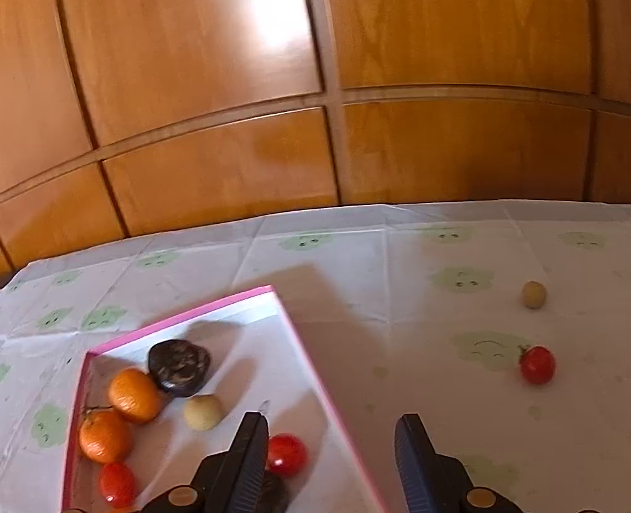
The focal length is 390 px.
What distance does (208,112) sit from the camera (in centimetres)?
51.7

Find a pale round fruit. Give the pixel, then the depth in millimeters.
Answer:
(202, 411), 235 millimeters

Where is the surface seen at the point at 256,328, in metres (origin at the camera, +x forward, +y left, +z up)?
(0.335, 0.052, -0.063)

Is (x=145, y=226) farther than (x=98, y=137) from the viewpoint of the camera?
Yes

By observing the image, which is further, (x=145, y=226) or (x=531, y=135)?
(x=145, y=226)

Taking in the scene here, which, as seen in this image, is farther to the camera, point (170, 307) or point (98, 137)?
point (98, 137)

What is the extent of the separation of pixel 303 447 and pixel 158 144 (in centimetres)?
50.4

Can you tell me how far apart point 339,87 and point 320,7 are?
0.118 meters

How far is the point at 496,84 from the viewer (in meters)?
0.451

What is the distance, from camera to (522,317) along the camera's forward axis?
304mm

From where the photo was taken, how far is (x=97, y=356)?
30.7 centimetres

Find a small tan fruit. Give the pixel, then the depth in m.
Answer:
(534, 293), 0.307 m

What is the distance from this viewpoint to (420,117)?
1.615ft

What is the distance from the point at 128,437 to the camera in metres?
0.228

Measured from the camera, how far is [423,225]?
18.47 inches

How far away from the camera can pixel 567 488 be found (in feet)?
0.535

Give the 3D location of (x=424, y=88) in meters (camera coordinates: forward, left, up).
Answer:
(0.476, -0.143, 0.233)

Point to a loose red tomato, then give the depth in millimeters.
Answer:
(537, 364), 234 millimeters

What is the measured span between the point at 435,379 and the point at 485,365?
4.2cm

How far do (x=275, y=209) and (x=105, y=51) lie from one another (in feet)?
1.255
